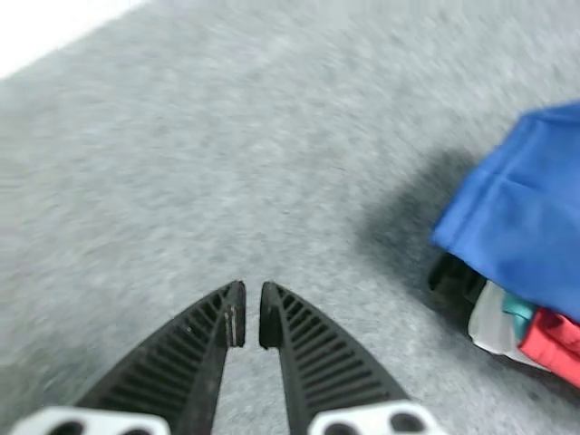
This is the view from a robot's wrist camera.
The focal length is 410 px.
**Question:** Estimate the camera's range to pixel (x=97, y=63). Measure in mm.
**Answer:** Maybe 428 mm.

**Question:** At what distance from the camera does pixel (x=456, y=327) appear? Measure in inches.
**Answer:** About 12 in.

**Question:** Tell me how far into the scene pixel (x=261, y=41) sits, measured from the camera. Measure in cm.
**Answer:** Around 41 cm.

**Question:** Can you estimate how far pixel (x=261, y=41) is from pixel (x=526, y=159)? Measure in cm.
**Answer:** The distance is about 28 cm.

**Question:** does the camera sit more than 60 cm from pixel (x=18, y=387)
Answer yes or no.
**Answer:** no

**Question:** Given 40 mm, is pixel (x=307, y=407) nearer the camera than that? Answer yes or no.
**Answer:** no

